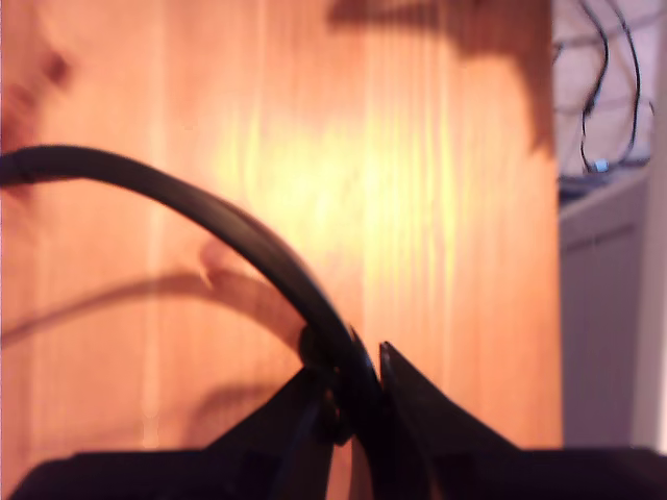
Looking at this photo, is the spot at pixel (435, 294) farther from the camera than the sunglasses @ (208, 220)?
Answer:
yes
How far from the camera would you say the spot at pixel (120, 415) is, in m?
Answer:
0.20
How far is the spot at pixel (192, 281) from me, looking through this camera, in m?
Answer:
0.20
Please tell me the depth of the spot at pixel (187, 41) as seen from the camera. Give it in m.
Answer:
0.21
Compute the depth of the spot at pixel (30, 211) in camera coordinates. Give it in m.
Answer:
0.20
